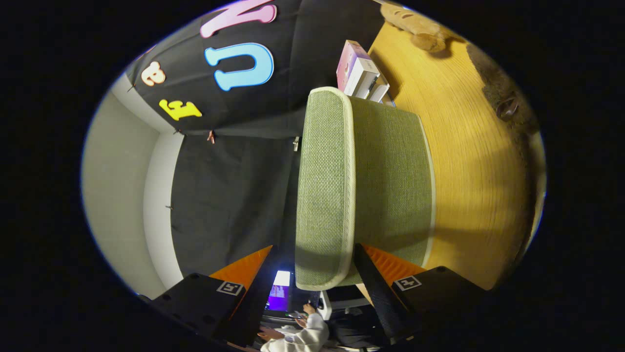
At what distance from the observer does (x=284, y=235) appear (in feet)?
3.391

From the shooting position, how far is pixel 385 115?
6.90 inches

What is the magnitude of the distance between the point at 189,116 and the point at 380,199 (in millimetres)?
1266

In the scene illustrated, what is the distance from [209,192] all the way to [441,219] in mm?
1301

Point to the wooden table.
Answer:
(478, 186)

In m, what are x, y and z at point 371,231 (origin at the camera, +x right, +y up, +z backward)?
(0.055, -0.056, -0.149)

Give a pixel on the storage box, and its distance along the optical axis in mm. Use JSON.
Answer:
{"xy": [390, 180], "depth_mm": 161}

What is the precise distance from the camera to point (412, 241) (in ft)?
0.516

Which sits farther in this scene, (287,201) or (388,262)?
(287,201)

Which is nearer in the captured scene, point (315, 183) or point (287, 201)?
point (315, 183)

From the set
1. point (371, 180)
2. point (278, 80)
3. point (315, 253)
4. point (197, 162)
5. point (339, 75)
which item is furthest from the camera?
point (197, 162)

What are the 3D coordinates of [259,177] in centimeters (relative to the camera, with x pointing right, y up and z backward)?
(-40.1, 4.2, -107.5)

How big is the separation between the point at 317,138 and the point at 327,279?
0.139m

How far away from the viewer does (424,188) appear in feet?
0.564

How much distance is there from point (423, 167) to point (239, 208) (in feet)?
3.680

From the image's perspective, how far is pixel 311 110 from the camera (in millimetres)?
135

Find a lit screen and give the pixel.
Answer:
[281,291]

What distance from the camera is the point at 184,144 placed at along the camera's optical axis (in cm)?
104.5

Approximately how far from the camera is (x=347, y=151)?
0.412 feet

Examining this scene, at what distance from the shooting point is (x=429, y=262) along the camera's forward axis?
15.6 cm

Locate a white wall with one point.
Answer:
[117, 186]
